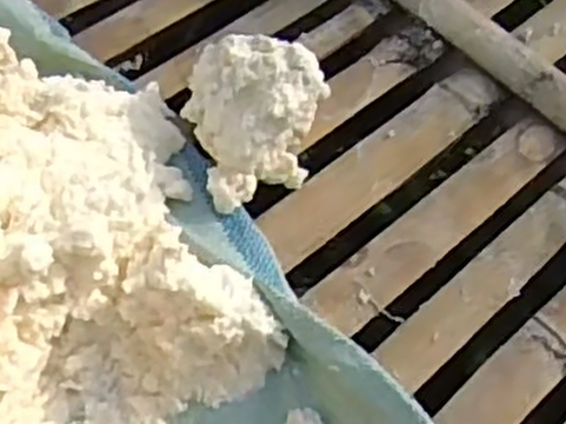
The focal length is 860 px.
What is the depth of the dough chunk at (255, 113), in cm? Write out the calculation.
Edges: (230, 34), (230, 213)
Physical size ≈ 12.8 cm
Apparent size = 213 − 34 = 179 px
Distance = focal length × physical size / apparent size = 860 × 12.8 / 179 = 61.5 cm
